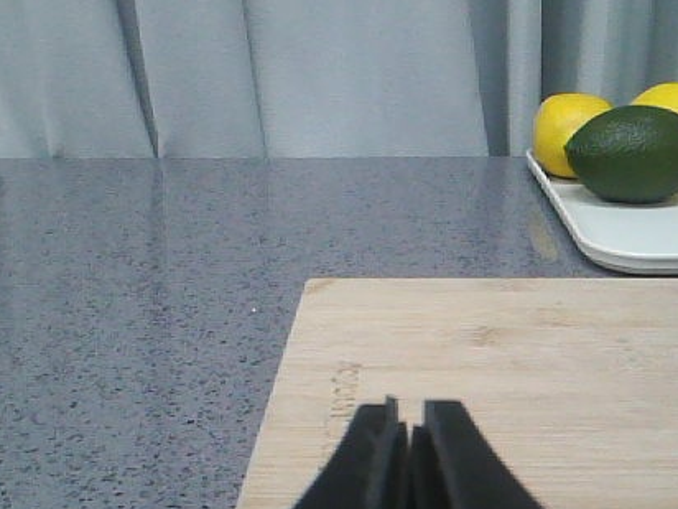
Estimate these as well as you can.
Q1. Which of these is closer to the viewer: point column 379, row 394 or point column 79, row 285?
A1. point column 379, row 394

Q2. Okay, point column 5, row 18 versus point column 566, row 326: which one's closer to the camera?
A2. point column 566, row 326

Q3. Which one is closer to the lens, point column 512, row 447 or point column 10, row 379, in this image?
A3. point column 512, row 447

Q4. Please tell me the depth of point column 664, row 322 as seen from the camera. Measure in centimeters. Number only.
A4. 33.3

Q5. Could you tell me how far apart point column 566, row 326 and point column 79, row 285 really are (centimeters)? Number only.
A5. 25.4

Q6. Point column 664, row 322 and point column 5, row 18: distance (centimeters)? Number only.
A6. 56.1

